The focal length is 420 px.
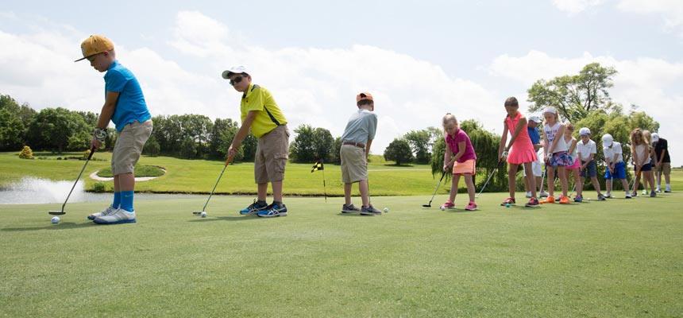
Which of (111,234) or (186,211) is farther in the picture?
(186,211)

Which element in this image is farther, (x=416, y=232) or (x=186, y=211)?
(x=186, y=211)

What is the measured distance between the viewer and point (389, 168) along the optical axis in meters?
77.8

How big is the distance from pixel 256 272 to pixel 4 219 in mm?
4956

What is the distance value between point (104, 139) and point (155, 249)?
2.97 m

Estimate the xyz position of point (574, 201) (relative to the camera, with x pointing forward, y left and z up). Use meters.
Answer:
(10.77, -6.03, -1.10)

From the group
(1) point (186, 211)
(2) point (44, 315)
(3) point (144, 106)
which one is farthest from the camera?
(1) point (186, 211)

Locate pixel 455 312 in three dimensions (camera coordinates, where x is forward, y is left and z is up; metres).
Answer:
(1.97, -0.54, -0.73)

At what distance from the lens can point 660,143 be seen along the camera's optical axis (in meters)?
15.6

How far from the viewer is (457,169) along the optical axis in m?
8.20

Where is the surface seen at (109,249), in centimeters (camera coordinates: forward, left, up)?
(342, 191, -74)

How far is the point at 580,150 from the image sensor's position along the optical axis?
12695 millimetres

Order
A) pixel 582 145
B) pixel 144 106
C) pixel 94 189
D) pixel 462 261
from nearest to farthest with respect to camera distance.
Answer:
pixel 462 261 → pixel 144 106 → pixel 582 145 → pixel 94 189

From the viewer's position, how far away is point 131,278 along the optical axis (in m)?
2.54

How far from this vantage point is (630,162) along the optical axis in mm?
33594

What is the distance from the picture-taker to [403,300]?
217 centimetres

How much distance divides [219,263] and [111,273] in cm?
67

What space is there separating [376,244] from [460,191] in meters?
31.3

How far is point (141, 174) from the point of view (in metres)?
38.4

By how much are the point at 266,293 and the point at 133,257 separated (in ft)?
4.78

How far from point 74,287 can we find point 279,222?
319 centimetres

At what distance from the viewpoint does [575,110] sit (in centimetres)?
5384

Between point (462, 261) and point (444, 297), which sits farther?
point (462, 261)
